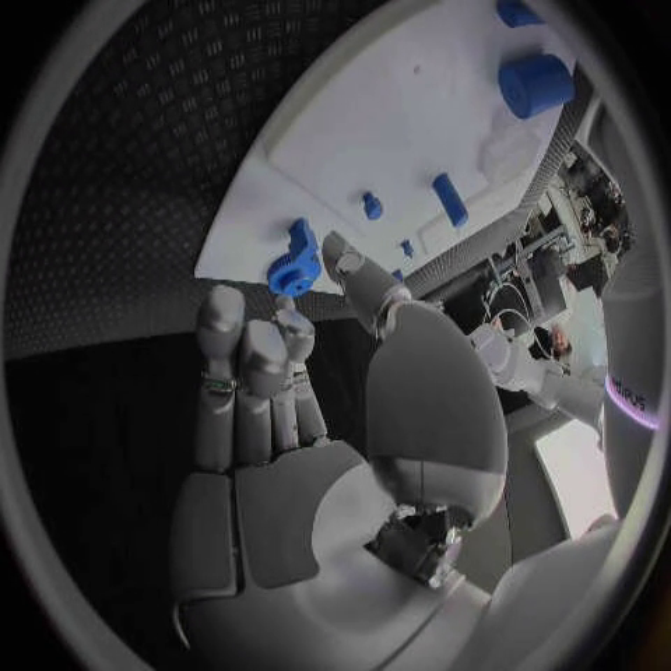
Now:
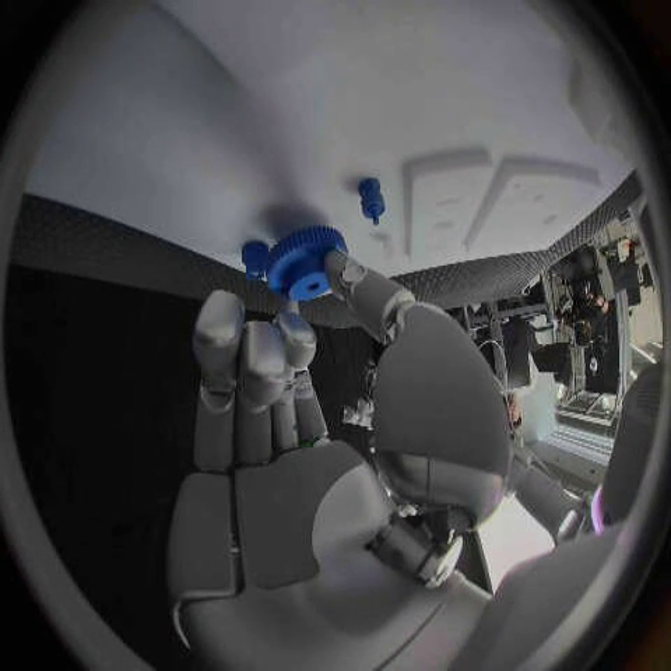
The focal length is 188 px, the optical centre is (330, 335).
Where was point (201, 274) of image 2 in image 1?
[316, 304]
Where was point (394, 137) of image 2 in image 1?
[413, 227]
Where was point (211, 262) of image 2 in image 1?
[326, 295]
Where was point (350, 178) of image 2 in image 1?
[397, 243]
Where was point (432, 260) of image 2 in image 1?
[442, 250]
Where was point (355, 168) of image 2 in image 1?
[399, 240]
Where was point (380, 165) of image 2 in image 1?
[408, 235]
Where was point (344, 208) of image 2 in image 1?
[395, 252]
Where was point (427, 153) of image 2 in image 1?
[425, 223]
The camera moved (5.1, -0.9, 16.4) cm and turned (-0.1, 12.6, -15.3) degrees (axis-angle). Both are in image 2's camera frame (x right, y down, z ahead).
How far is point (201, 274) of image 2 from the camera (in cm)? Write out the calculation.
Match in image 1: (316, 304)
Lens distortion: too large to triangulate
Estimated depth ≈ 17.1 cm
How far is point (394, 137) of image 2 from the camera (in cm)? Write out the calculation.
Match in image 1: (413, 227)
Lens distortion: too large to triangulate
Estimated depth ≈ 6.8 cm
